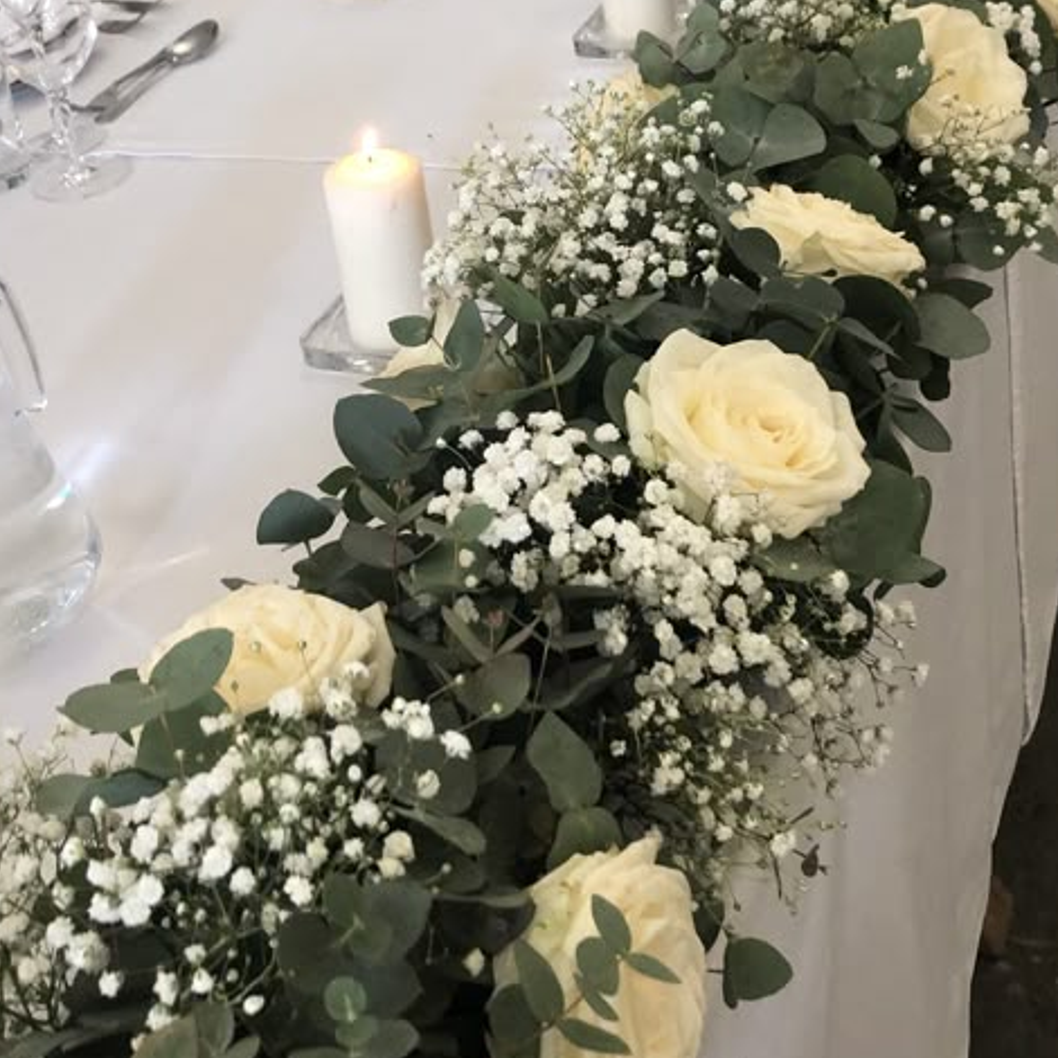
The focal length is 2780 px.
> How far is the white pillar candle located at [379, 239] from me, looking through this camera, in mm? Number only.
1660
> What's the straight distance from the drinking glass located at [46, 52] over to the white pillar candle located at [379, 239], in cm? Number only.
42.0
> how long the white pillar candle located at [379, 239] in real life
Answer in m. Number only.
0.132
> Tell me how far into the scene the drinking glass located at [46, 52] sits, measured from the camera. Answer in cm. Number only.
196.1
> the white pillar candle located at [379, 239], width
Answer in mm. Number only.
57
